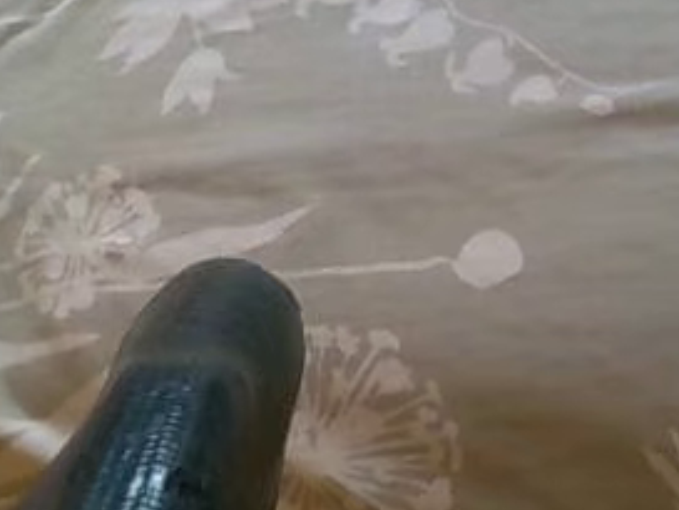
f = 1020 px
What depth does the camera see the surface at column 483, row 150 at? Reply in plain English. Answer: Around 34 cm.
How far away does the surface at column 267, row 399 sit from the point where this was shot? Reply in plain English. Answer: Close to 8 cm.
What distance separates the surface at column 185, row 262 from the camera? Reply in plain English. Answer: That's 35 cm.
